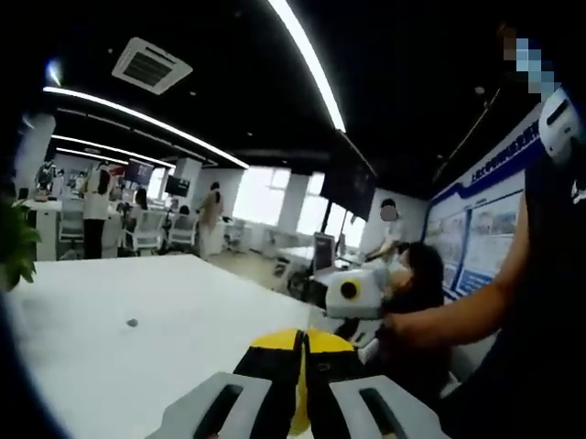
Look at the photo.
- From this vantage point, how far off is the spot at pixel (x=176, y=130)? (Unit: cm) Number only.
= 286.6
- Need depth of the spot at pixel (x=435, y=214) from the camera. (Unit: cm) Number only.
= 327.9
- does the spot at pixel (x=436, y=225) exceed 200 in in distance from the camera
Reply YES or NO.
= NO
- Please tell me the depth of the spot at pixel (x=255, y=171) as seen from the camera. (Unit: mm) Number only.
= 5456
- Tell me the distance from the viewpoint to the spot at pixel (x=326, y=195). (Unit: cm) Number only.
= 85.1
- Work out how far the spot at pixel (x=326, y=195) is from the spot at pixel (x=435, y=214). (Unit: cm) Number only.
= 356.8
